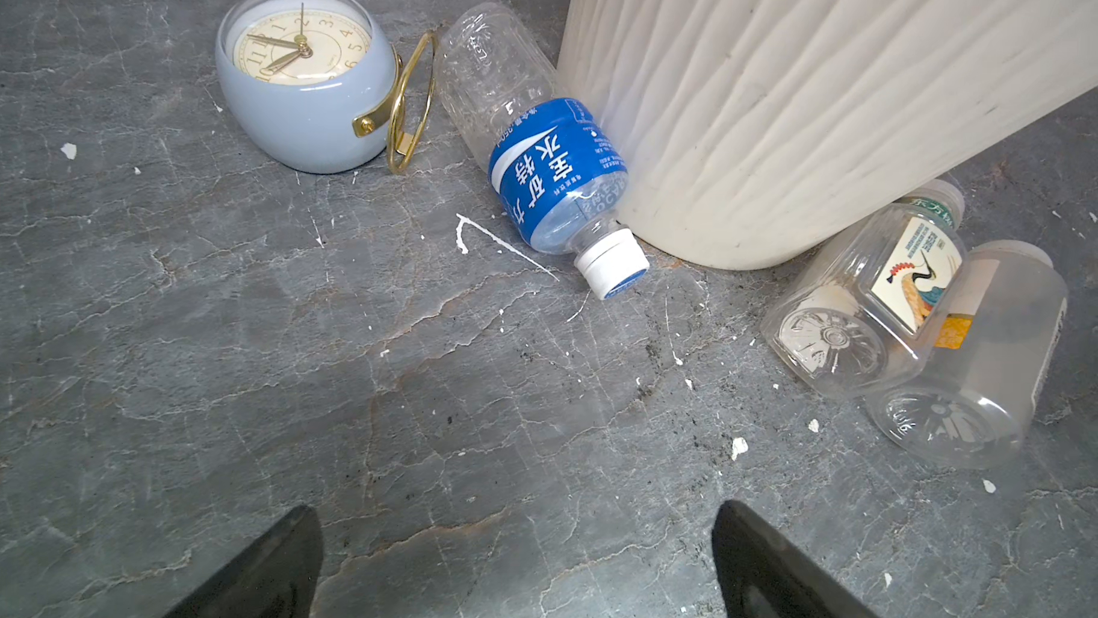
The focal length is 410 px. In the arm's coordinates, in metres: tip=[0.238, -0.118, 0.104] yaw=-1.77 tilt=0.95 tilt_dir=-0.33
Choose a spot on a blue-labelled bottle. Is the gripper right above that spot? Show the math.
Blue-labelled bottle: at (555, 171)
Where the gripper would land: (478, 529)
Gap right in the image ≈ 0.024 m
Gap up in the image ≈ 0.137 m
Image right, in the arm's axes = (cos(yaw), sin(yaw)) = (cos(-1.77), sin(-1.77)) = (-0.198, -0.980)
Image up, in the arm's axes = (-sin(yaw), cos(yaw)) = (0.980, -0.198)
Move = gap right · image right + gap up · image up = 0.024 · (-0.198, -0.980) + 0.137 · (0.980, -0.198) = (0.130, -0.051) m
New position = tip + move = (0.238, -0.118) + (0.130, -0.051) = (0.368, -0.169) m
Length of the move = √(0.130² + (-0.051)²) = 0.140 m
Lined up (within 0.02 m)? 0.140 ≥ 0.02, so no
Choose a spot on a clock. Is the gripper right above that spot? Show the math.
Clock: at (305, 78)
Where the gripper would land: (478, 529)
Gap right in the image ≈ -0.097 m
Gap up in the image ≈ 0.186 m
Image right, in the arm's axes = (cos(yaw), sin(yaw)) = (cos(-1.77), sin(-1.77)) = (-0.198, -0.980)
Image up, in the arm's axes = (-sin(yaw), cos(yaw)) = (0.980, -0.198)
Move = gap right · image right + gap up · image up = -0.097 · (-0.198, -0.980) + 0.186 · (0.980, -0.198) = (0.201, 0.058) m
New position = tip + move = (0.238, -0.118) + (0.201, 0.058) = (0.439, -0.060) m
Length of the move = √(0.201² + 0.058²) = 0.209 m
Lined up (within 0.02 m)? 0.209 ≥ 0.02, so no
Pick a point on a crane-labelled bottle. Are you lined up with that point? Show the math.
Crane-labelled bottle: at (868, 297)
Where the gripper would land: (478, 529)
Gap right in the image ≈ 0.177 m
Gap up in the image ≈ 0.089 m
Image right, in the arm's axes = (cos(yaw), sin(yaw)) = (cos(-1.77), sin(-1.77)) = (-0.198, -0.980)
Image up, in the arm's axes = (-sin(yaw), cos(yaw)) = (0.980, -0.198)
Move = gap right · image right + gap up · image up = 0.177 · (-0.198, -0.980) + 0.089 · (0.980, -0.198) = (0.052, -0.191) m
New position = tip + move = (0.238, -0.118) + (0.052, -0.191) = (0.290, -0.309) m
Length of the move = √(0.052² + (-0.191)²) = 0.198 m
Lined up (within 0.02 m)? 0.198 ≥ 0.02, so no
